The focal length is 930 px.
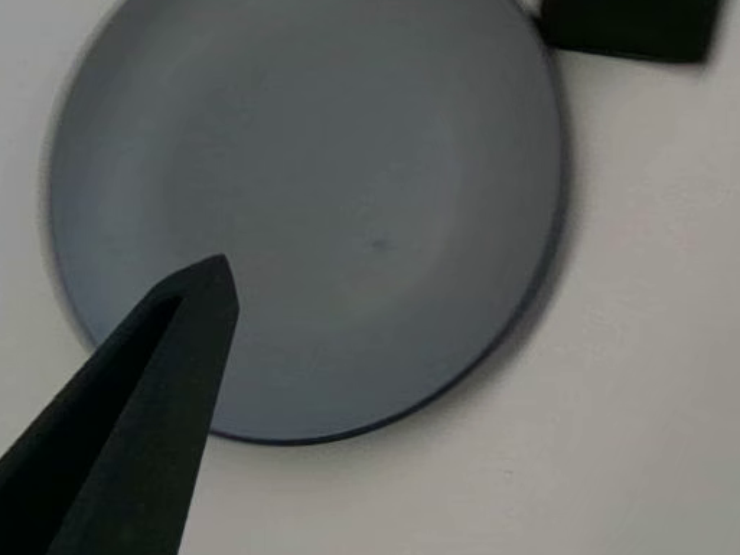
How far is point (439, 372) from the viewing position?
0.368 m

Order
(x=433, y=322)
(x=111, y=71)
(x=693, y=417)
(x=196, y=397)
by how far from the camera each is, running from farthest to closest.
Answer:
1. (x=111, y=71)
2. (x=433, y=322)
3. (x=693, y=417)
4. (x=196, y=397)

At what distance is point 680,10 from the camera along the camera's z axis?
1.181 ft

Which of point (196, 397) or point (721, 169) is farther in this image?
point (721, 169)

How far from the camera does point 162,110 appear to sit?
1.422ft

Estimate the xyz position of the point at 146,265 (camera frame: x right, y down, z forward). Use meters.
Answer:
(-0.093, -0.004, 0.419)

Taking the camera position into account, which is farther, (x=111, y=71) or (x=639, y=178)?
(x=111, y=71)

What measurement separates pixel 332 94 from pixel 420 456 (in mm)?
160

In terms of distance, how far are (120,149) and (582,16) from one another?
0.207m

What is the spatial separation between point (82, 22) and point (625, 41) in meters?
0.261

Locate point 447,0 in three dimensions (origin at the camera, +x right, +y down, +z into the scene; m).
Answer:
(0.034, -0.116, 0.397)

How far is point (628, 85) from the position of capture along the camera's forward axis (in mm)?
375

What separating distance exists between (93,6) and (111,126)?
77mm

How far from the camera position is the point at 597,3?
368mm

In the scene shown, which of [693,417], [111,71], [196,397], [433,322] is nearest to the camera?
[196,397]

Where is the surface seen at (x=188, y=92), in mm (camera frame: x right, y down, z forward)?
(-77, -81, 433)

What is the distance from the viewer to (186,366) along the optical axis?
10.6 cm

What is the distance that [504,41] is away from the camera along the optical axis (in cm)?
38.5

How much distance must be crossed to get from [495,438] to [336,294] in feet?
0.294

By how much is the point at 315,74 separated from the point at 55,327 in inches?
6.47

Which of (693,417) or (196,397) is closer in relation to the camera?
(196,397)

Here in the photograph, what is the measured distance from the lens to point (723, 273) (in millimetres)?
347

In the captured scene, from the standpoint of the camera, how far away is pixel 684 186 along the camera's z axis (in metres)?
0.359
